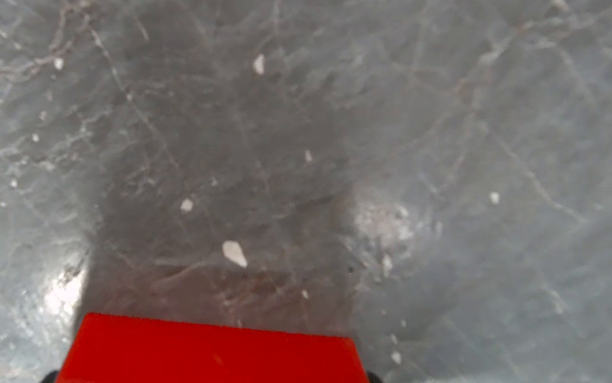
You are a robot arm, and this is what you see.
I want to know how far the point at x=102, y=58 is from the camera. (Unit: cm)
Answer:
approx. 6.8 centimetres
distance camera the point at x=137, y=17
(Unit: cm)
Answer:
approx. 6.7 centimetres
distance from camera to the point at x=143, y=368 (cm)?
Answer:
approx. 8.0 centimetres
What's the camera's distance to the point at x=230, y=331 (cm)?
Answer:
approx. 9.4 centimetres
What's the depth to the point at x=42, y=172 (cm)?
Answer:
approx. 7.4 centimetres
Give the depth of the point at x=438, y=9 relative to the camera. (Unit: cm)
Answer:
approx. 7.7 centimetres
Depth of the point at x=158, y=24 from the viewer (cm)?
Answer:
approx. 6.8 centimetres
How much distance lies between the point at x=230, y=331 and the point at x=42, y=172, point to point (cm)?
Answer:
approx. 5.4 centimetres
